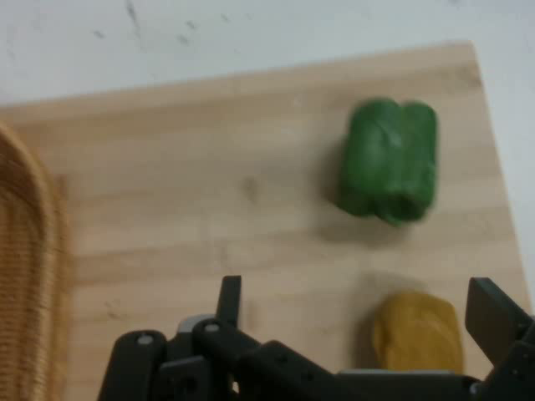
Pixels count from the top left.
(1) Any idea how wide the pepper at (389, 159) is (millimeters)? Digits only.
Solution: 60
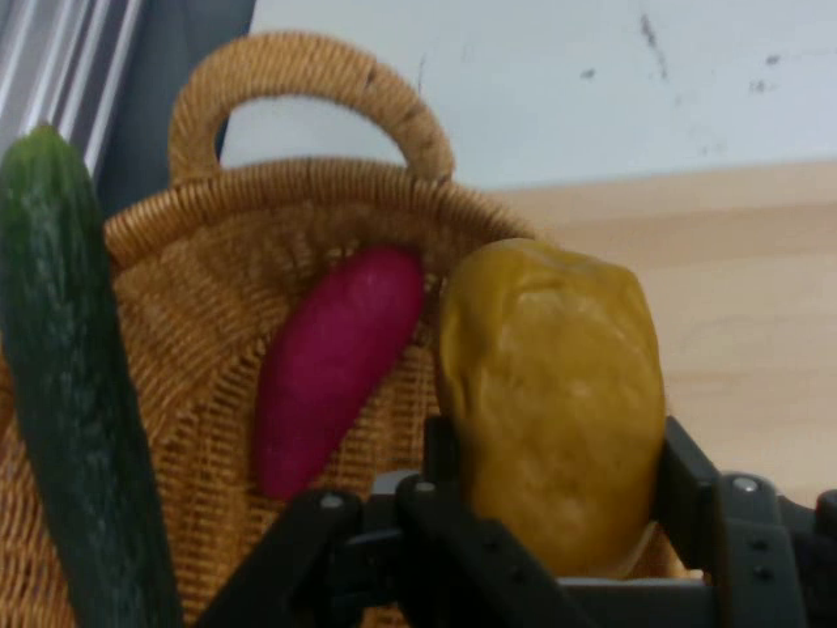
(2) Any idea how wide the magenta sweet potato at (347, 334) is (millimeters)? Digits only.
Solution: 42
